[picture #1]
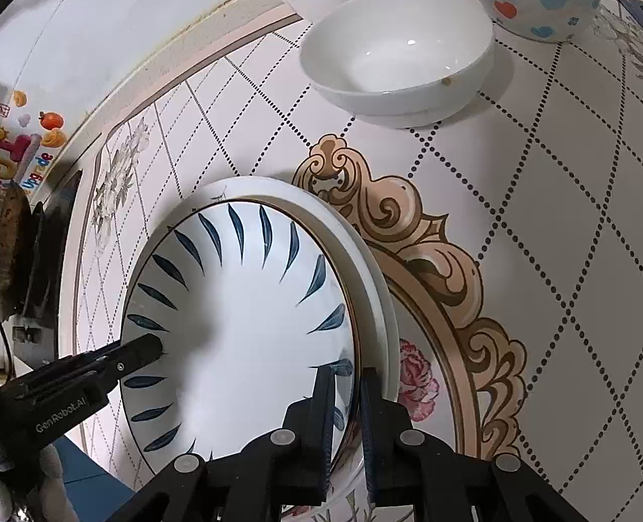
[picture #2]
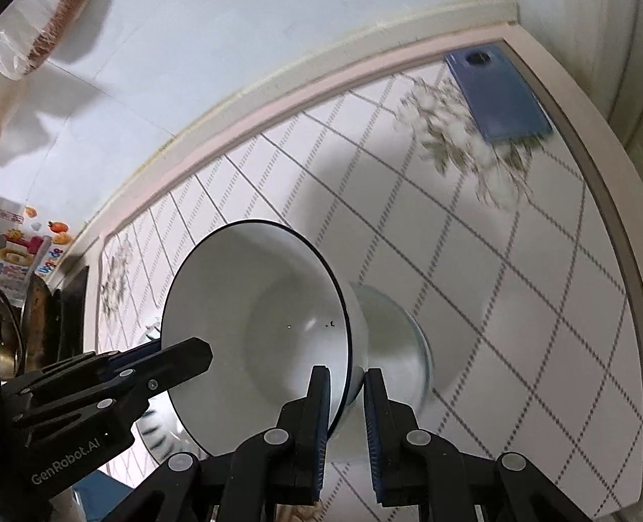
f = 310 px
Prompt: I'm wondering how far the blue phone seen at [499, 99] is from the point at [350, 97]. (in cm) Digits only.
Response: 17.8

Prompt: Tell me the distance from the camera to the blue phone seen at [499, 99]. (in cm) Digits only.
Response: 25.4

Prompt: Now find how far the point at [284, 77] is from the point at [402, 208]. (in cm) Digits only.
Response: 26.8

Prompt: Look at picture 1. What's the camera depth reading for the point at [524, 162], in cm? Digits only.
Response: 14.6

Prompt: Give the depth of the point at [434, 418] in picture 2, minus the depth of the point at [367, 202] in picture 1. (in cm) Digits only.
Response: 2.8

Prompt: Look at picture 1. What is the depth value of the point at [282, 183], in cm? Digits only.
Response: 15.2

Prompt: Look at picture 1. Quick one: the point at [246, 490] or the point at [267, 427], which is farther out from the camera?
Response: point at [267, 427]

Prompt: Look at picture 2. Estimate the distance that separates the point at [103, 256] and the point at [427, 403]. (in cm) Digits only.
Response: 71.1

